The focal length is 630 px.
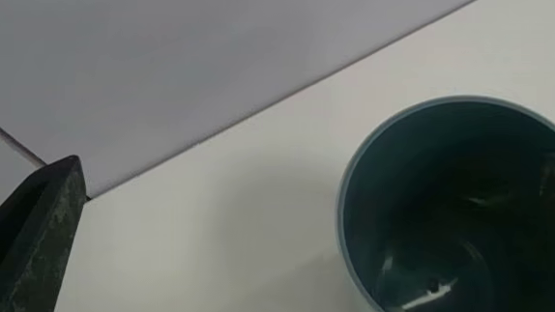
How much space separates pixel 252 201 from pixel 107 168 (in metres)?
0.07

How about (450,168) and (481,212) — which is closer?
(450,168)

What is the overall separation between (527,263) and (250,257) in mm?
118

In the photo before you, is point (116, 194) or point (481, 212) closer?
point (481, 212)

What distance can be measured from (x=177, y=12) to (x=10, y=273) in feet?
0.49

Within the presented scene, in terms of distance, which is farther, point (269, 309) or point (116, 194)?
point (116, 194)

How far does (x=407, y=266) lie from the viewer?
0.894 ft

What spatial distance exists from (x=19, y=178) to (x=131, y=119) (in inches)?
2.11

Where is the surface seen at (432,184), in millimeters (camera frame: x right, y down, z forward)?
(62, 12, 253)

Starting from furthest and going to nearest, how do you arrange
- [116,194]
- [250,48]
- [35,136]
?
[116,194]
[250,48]
[35,136]

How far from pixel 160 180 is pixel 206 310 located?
6.9cm

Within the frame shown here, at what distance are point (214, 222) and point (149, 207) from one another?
34mm

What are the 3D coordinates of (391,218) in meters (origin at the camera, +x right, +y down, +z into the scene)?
(0.049, 0.028, 0.271)

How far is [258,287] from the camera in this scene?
0.914 ft

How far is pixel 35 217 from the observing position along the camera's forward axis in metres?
0.10

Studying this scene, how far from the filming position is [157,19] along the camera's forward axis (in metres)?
0.22

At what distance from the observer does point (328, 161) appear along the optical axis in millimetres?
298

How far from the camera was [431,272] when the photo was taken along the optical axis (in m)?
0.27

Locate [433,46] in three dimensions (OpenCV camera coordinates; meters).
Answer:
(0.077, -0.054, 0.315)

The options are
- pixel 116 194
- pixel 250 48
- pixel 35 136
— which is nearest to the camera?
pixel 35 136

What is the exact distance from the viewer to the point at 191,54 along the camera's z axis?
0.24 metres

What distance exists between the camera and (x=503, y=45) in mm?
310

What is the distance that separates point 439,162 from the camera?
0.24 metres
